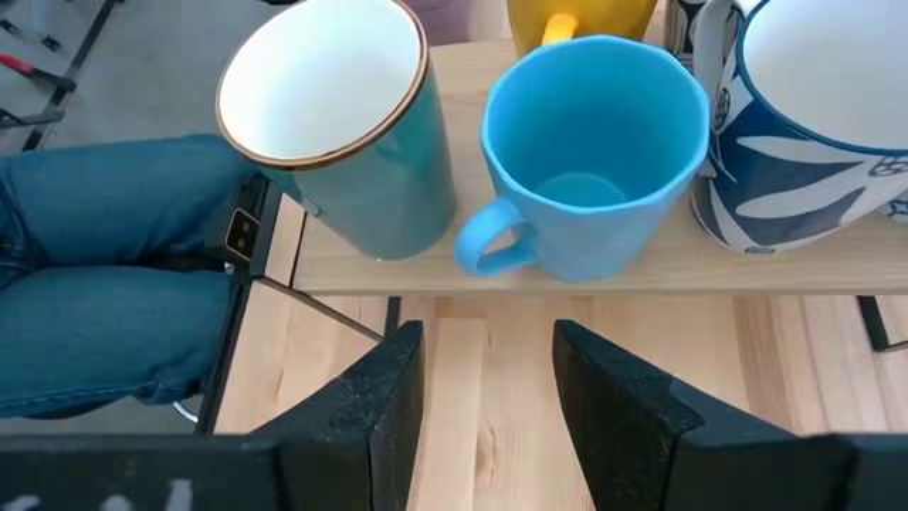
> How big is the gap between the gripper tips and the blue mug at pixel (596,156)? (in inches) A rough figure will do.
8 inches
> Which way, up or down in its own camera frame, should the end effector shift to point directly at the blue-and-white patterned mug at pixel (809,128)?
up
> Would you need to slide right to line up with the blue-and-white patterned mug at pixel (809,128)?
yes
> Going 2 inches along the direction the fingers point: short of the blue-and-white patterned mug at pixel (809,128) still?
yes
